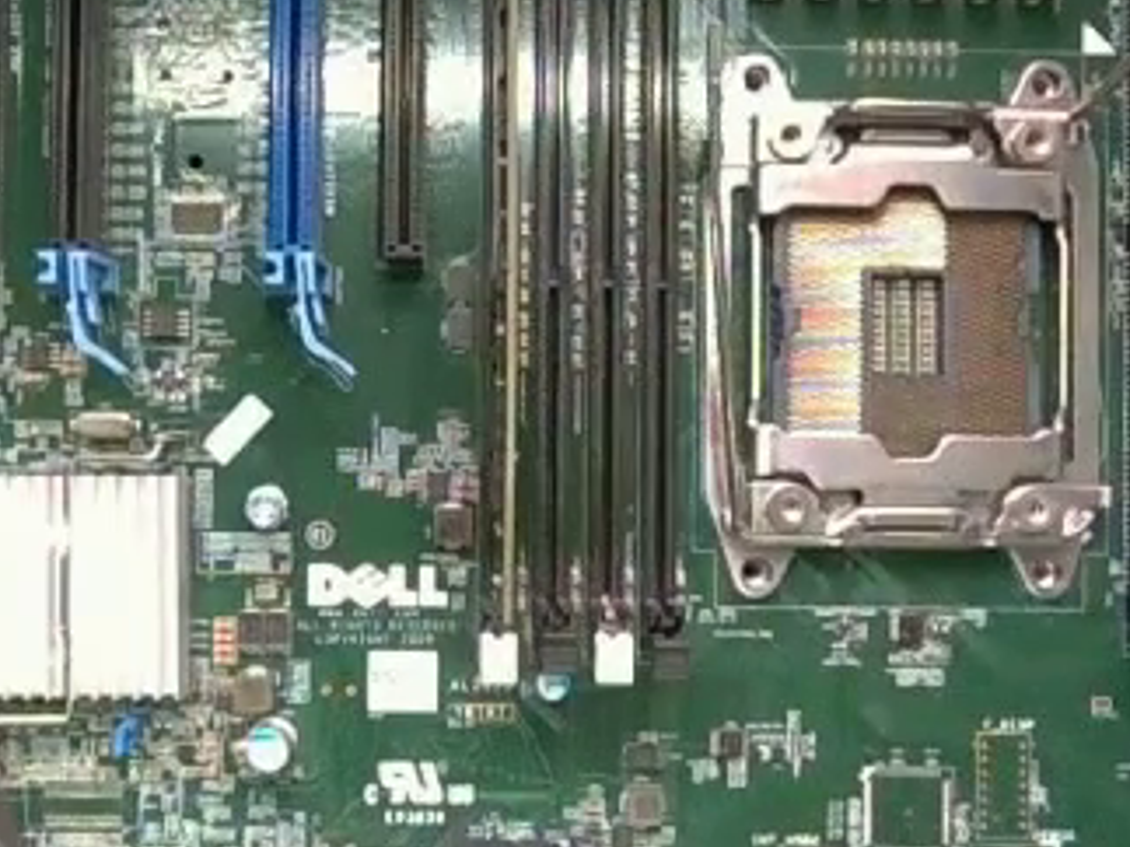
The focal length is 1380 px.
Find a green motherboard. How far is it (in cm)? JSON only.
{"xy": [397, 558], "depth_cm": 26.3}
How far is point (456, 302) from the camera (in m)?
0.263
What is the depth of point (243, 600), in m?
0.262
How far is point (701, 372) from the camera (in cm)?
26.2
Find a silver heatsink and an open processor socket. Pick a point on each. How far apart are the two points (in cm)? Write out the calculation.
Silver heatsink: pixel (68, 579), depth ≈ 25.3 cm
Open processor socket: pixel (907, 323), depth ≈ 26.3 cm
Offset in the image plane ≈ 16.5 cm
Depth offset = 26.3 − 25.3 = 1.0 cm
Distance = √(offset in the image plane² + depth offset²) = √(16.5² + 1.0²) = 16.5 cm
